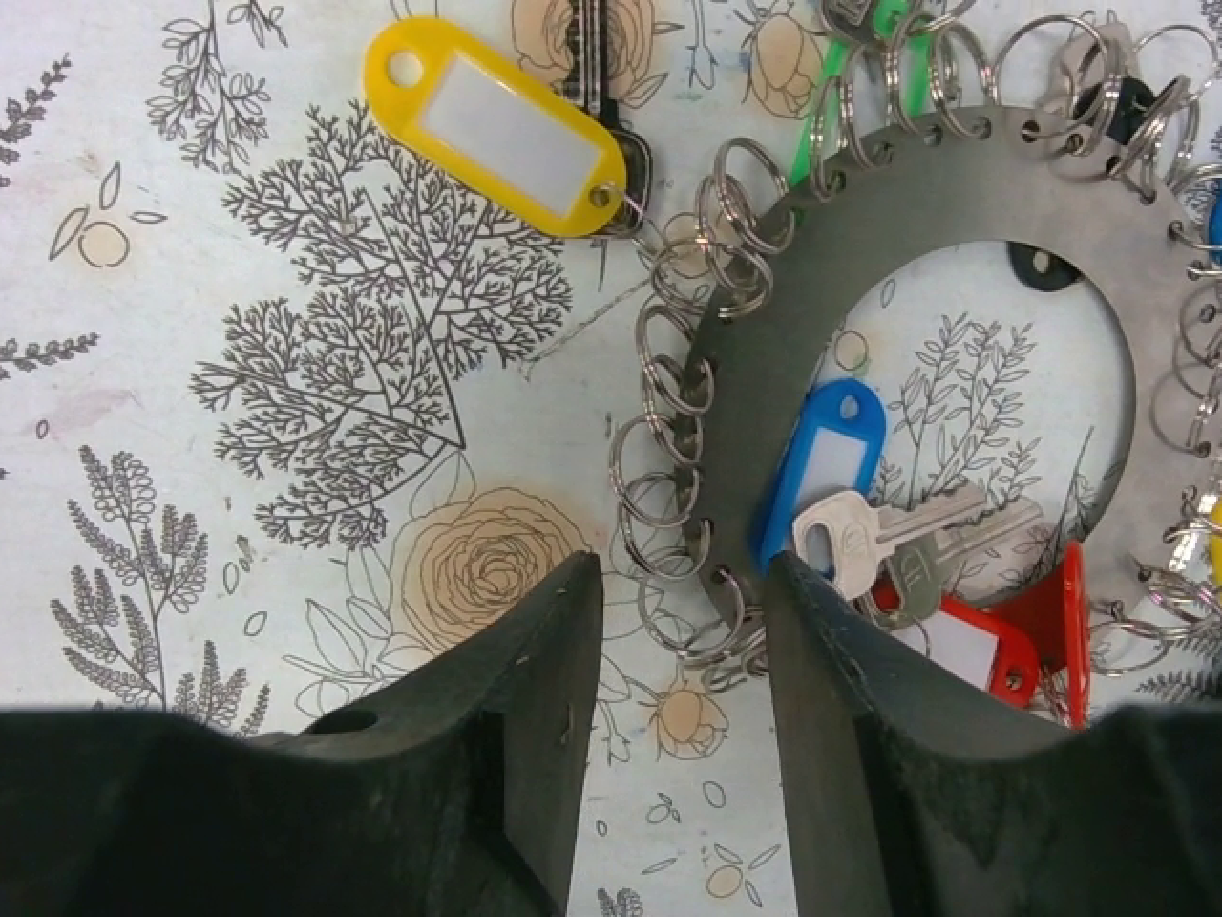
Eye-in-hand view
Input: If this photo were flipped horizontally, left to right, would the yellow tag @ (455, 100) be on the left or right side of the bare silver key @ (928, 564)?
A: right B: left
Output: A
Input: Suppose a haze effect is added that grows stronger toward the bottom of the picture; which of the bare silver key @ (928, 564) or the yellow tag @ (455, 100) looks hazier?
A: the yellow tag B: the bare silver key
Output: B
Input: Does a push to the left in the image carry the bare silver key @ (928, 564) toward or away from the yellow tag @ (455, 100)?
A: away from B: toward
Output: B
Input: Scanning upward from the bottom edge of the image, which of the bare silver key @ (928, 564) or the yellow tag @ (455, 100) do you hit first?
A: the bare silver key B: the yellow tag
Output: A
